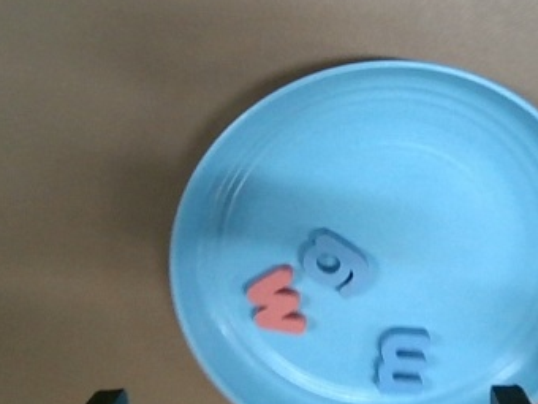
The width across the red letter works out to 0.024m.
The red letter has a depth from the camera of 0.295m.
